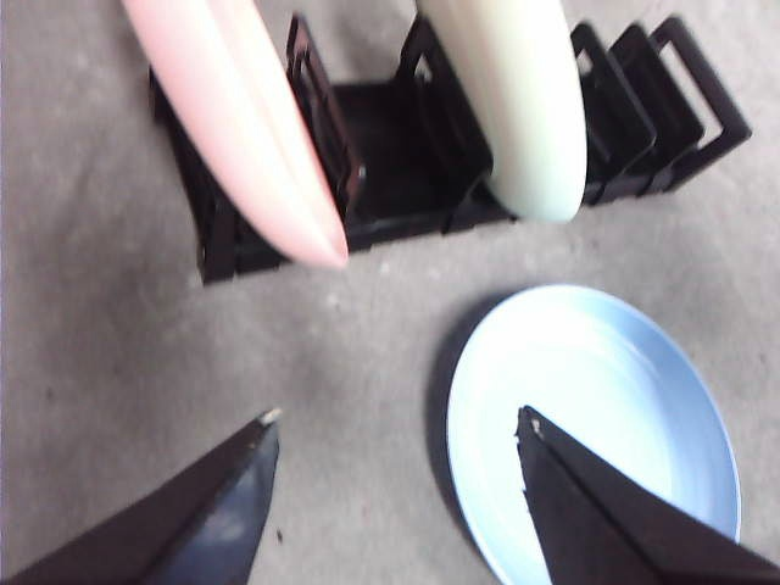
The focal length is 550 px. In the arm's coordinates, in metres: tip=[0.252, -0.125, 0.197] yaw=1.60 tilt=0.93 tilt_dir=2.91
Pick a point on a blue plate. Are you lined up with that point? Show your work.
Blue plate: at (597, 404)
Where the gripper would land if it went straight down: (282, 530)
Gap right in the image ≈ 0.201 m
Gap up in the image ≈ 0.085 m
Image right, in the arm's axes = (cos(yaw), sin(yaw)) = (cos(1.60), sin(1.60)) = (-0.029, 1.000)
Image up, in the arm's axes = (-sin(yaw), cos(yaw)) = (-1.000, -0.029)
Move = gap right * image right + gap up * image up = 0.201 * (-0.029, 1.000) + 0.085 * (-1.000, -0.029) = (-0.091, 0.199) m
New position = tip + move = (0.252, -0.125) + (-0.091, 0.199) = (0.161, 0.074) m
Distance to move = sqrt((-0.091)^2 + 0.199^2) = 0.219 m
Lined up (within 0.02 m)? 0.219 >= 0.02, so no
